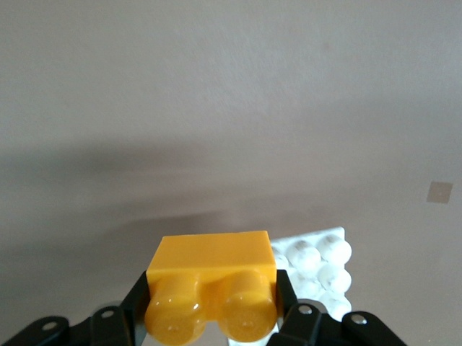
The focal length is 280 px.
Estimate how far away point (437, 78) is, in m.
0.268
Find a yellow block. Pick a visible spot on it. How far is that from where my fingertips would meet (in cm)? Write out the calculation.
Where the fingertips would meet: pixel (215, 281), depth ≈ 16.4 cm
Yellow block: pixel (217, 277), depth ≈ 13.7 cm
Ahead = object depth − fingertip depth = 13.7 − 16.4 = -2.7 cm
Right of the fingertips ≈ 0.3 cm
Down from the fingertips ≈ -1.3 cm
Straight-line distance = √(ahead² + right² + down²) = √((-2.7)² + 0.3² + (-1.3)²) = 3.0 cm
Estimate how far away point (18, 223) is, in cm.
22.3
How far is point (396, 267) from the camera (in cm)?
30.8
